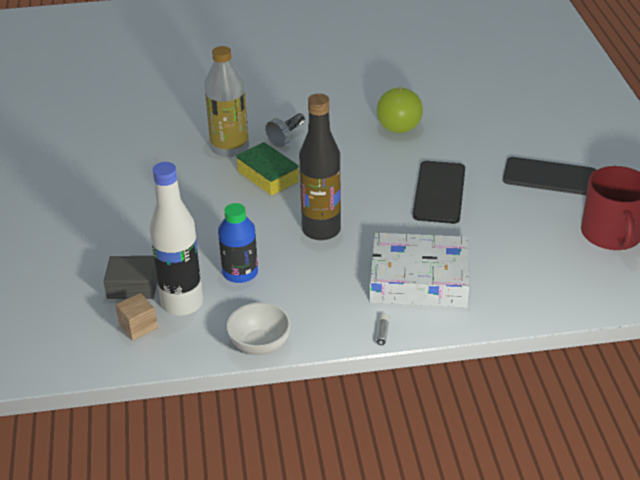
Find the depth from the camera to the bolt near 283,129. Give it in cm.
180
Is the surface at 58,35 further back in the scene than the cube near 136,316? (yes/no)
yes
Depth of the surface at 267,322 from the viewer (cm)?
149
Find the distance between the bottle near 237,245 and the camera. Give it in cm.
152
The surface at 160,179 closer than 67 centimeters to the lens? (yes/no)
no
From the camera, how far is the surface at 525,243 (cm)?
162
